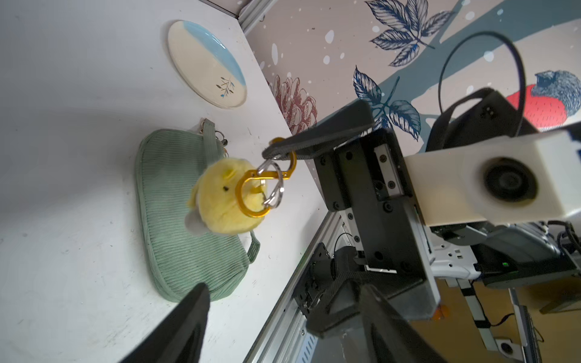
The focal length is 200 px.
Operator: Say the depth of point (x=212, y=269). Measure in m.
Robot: 0.304 metres
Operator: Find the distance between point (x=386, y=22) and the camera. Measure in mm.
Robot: 575 millimetres
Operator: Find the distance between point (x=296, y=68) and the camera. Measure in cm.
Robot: 72.7 centimetres
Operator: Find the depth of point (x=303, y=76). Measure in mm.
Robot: 724 millimetres
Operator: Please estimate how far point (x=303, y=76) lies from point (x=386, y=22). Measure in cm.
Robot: 28.0 centimetres
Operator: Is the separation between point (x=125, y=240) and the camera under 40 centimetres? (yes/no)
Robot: Yes
